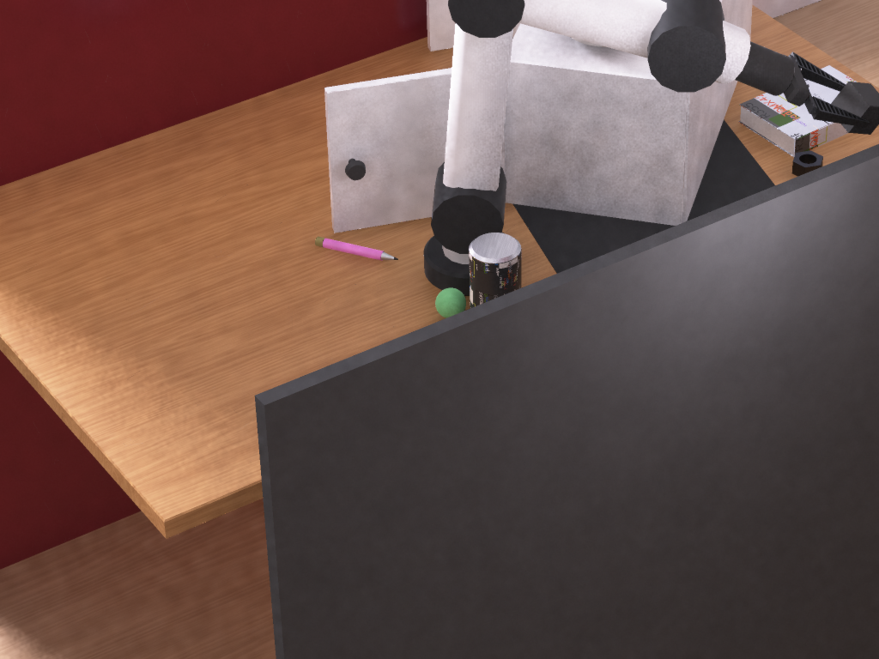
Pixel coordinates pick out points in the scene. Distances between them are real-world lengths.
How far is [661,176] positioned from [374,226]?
15.42 inches

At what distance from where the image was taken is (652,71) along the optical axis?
330.3 cm

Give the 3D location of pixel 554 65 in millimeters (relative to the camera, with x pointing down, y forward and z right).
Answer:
(-346, 3620, 150)

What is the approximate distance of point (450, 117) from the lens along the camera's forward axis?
348.7 centimetres

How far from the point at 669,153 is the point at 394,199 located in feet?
1.225

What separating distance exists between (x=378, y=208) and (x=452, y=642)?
29.66 inches

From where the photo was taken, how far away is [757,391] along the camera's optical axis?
10.677 ft

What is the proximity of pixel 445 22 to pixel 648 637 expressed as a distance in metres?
1.106

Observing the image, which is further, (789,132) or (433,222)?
(789,132)

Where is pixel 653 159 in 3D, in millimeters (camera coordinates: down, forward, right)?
(-226, 3659, 284)

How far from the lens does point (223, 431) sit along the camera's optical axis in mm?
3381

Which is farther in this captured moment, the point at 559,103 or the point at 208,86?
the point at 208,86

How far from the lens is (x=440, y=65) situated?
4062 mm

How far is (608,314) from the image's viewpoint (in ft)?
9.971

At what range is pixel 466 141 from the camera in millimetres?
3480

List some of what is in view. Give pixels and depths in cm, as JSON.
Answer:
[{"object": "nut", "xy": [806, 162], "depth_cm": 381.8}, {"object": "block", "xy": [859, 105], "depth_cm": 342.8}]

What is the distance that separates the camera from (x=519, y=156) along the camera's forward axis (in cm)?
371.5

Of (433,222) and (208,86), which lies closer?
(433,222)
